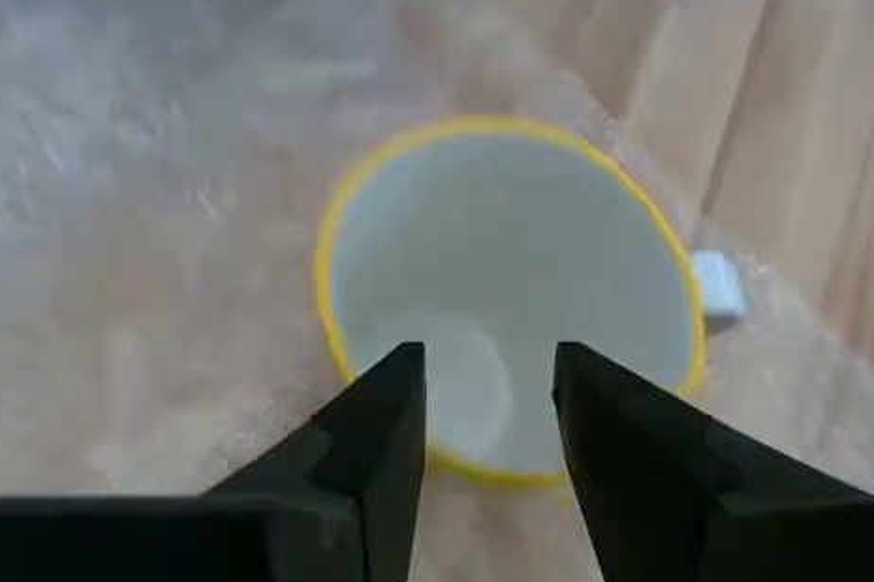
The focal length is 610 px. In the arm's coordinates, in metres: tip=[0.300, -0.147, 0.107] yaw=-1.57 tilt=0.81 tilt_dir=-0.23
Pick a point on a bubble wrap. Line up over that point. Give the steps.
Bubble wrap: pixel (123, 81)
Spot straight below the gripper: (399, 453)
Gap right in the image ~ -0.116 m
Gap up in the image ~ 0.140 m
Image right, in the arm's axes = (cos(yaw), sin(yaw)) = (cos(-1.57), sin(-1.57)) = (0.001, -1.000)
Image up, in the arm's axes = (-sin(yaw), cos(yaw)) = (1.000, 0.001)
Move = gap right * image right + gap up * image up = -0.116 * (0.001, -1.000) + 0.140 * (1.000, 0.001) = (0.140, 0.116) m
Goal = tip + move = (0.300, -0.147) + (0.140, 0.116) = (0.440, -0.031) m
Length of the move = sqrt(0.140**2 + 0.116**2) = 0.182 m
Lined up to begin with (within 0.02 m)? 0.182 >= 0.02, so no
